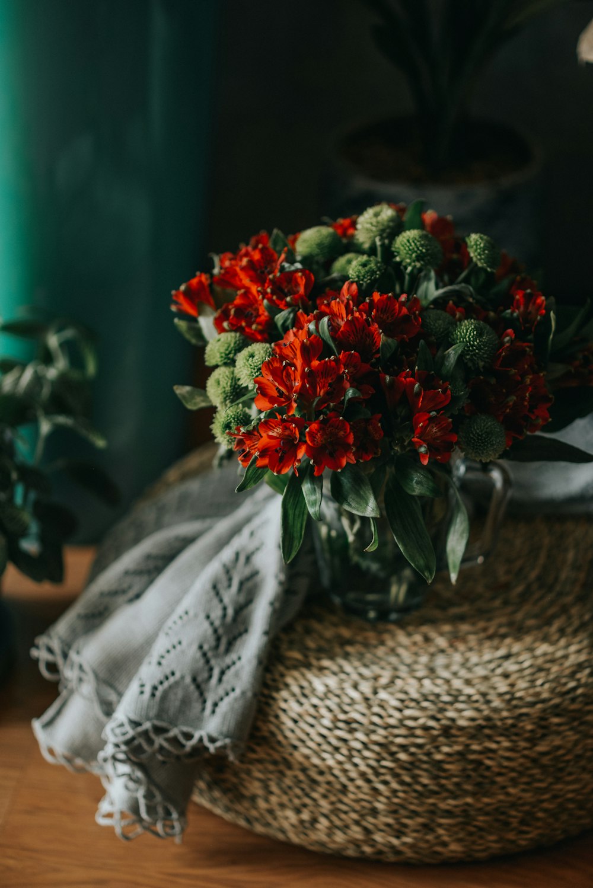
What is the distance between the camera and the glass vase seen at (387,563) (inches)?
I'd estimate 48.1 in.
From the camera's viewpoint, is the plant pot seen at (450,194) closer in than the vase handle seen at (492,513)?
No.
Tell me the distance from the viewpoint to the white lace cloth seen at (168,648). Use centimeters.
The white lace cloth seen at (168,648) sits about 122.7 cm away.
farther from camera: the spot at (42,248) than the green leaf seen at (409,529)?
Yes.
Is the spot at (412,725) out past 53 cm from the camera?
Yes.
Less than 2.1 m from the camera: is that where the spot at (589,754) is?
Yes.
